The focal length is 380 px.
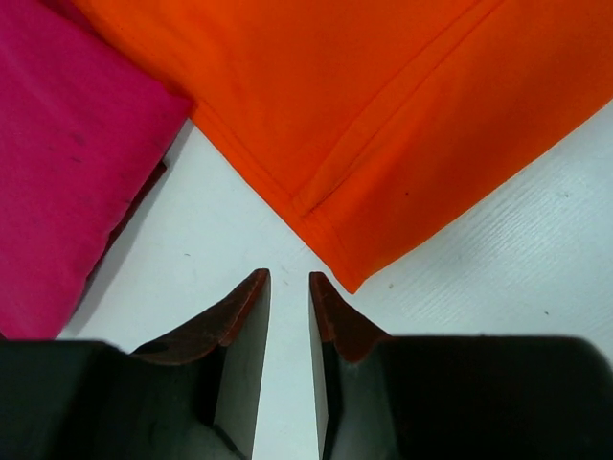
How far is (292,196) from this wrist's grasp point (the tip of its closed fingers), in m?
0.113

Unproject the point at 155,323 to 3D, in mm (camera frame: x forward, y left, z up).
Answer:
(328, 129, -77)

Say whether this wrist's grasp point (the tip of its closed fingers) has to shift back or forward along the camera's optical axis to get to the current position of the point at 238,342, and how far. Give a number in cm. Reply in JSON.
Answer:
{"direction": "back", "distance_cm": 5.6}

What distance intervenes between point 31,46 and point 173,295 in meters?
0.196

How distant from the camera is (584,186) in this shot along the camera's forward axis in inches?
7.99

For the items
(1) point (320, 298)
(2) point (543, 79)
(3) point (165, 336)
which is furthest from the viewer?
(2) point (543, 79)

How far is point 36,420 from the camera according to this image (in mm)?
30

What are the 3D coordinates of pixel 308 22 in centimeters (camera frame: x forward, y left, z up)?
(22.2, -0.4, 12.7)

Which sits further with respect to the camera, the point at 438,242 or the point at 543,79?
the point at 438,242

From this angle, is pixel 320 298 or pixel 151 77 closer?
pixel 320 298

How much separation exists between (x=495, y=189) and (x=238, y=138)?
0.542 feet

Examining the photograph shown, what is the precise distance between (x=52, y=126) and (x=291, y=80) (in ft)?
0.512

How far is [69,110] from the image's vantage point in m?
0.232

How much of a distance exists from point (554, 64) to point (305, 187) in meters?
0.151

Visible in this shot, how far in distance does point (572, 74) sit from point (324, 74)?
0.131m

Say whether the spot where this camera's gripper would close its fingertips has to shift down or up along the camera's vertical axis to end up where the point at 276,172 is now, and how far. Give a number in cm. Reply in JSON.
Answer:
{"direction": "up", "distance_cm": 5.9}

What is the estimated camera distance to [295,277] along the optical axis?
0.898ft

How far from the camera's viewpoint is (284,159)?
9.82 inches

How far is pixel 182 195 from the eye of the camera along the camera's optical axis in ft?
0.935

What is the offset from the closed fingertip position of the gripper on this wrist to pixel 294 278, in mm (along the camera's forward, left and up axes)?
(125, 0, -14)

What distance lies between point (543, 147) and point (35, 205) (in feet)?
1.066

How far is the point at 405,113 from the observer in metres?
0.218

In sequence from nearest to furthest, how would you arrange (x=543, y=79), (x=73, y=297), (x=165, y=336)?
1. (x=165, y=336)
2. (x=543, y=79)
3. (x=73, y=297)

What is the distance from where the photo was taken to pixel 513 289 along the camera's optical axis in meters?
0.228

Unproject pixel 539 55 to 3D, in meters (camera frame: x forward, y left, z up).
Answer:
(0.191, -0.122, 0.093)

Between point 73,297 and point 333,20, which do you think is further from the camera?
point 73,297

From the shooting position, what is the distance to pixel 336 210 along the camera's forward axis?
0.807 ft
